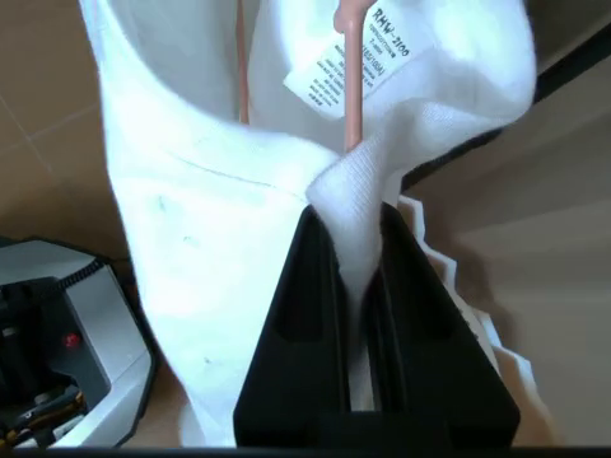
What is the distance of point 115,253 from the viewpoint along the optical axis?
41.80 inches

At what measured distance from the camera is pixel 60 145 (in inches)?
42.32

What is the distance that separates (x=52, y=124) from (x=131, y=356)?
671 mm

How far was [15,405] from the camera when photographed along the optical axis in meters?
0.778

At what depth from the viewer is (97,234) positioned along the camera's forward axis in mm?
1059

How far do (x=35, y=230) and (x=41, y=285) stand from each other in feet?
0.959

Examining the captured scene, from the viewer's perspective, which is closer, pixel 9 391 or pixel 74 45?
pixel 9 391

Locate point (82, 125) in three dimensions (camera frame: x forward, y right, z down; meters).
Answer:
(1.093, -0.590, -0.275)

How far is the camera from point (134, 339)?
0.820m

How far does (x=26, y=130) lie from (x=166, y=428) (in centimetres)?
83.9

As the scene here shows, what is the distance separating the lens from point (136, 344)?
0.819m

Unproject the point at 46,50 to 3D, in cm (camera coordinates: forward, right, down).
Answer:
(110.7, -69.4, -48.1)

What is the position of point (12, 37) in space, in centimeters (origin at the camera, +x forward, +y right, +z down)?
(109.5, -77.7, -50.9)

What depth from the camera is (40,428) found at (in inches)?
32.20

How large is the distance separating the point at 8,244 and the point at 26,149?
0.355m

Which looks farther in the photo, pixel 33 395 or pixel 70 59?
pixel 70 59

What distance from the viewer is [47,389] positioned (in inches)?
31.99

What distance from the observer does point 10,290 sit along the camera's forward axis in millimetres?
808

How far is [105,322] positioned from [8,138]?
60.3 centimetres

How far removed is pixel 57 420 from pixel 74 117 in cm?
74.1
